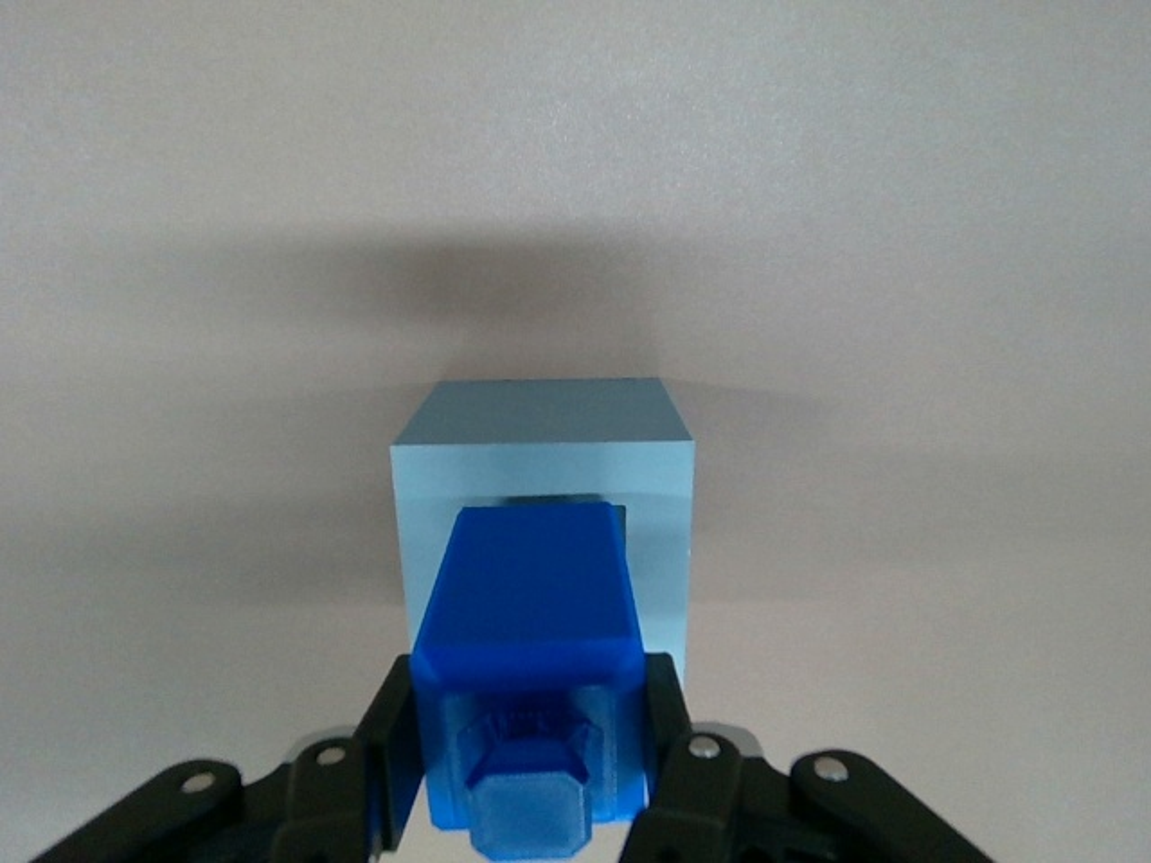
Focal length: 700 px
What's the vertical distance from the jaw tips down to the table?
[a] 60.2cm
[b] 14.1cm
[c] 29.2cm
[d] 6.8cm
[b]
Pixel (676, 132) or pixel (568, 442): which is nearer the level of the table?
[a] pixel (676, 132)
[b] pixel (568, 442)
[a]
